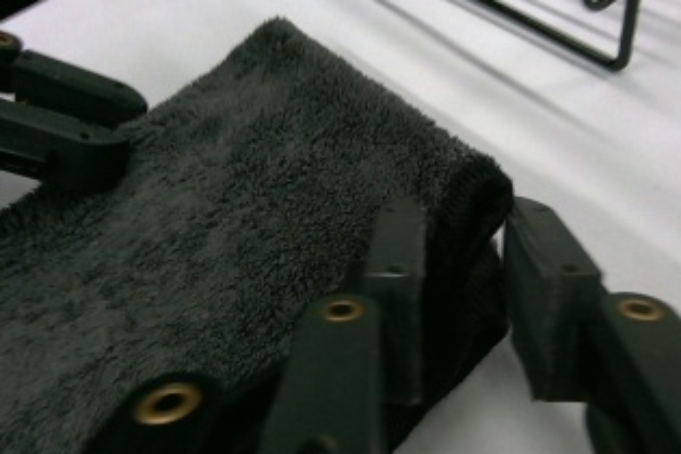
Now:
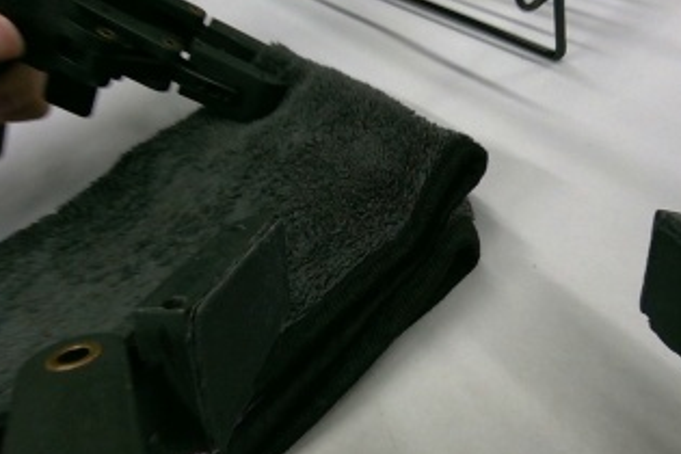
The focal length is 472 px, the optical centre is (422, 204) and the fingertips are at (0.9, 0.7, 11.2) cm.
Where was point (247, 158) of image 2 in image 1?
[228, 175]
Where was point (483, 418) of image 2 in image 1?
out of view
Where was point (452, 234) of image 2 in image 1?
[471, 310]
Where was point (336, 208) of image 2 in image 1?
[333, 255]
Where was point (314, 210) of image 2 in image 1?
[305, 256]
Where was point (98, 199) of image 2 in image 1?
[45, 207]
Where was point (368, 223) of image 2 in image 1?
[371, 280]
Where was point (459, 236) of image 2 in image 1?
[479, 313]
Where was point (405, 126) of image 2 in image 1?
[417, 144]
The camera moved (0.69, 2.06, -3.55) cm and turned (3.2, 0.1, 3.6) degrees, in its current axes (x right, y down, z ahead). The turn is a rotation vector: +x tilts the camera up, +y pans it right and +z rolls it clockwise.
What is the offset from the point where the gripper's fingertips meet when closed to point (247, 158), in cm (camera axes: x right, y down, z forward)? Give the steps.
In image 1: (228, 175)
Lens distortion: small
Corrected for the turn = (228, 175) rotated by (-3.2, -0.1, -3.6) degrees = (227, 214)
Parallax in y = 214 − 158 = 56 px
Pixels from centre = 214 − 204 = 10 px
Depth = (focal length × move down − pixels from centre × move ahead) / parallax = (472 × 2.06 − 10 × (-3.55)) / 56 = (972.32 − (-35.5)) / 56 = 1007.82 / 56 = 18.0 cm
Right of the camera = (x − centre x) × depth / focal length = (247 − 422) × 18.0 / 472 = -6.7 cm
Down from the camera = (y − centre y) × depth / focal length = (158 − 204) × 18.0 / 472 = -1.8 cm
From the fingertips = (right, down, depth) − fingertips = (-6.7, -1.8, 18.0) − (0.9, 0.7, 11.2) = (-7.6, -2.5, 6.8) cm
Between the fingers? no
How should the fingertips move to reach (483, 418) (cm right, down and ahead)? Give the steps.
In image 1: out of view, so can't triangulate
Depth by eye ≈ 12.8 cm
Right of the camera = (x − centre x) × depth / focal length = (483 − 422) × 12.8 / 472 = 1.7 cm
Down from the camera = (y − centre y) × depth / focal length = (418 − 204) × 12.8 / 472 = 5.8 cm
From the fingertips = (right, down, depth) − fingertips = (1.7, 5.8, 12.8) − (0.9, 0.7, 11.2) = (0.8, 5.1, 1.6) cm
Between the fingers? no
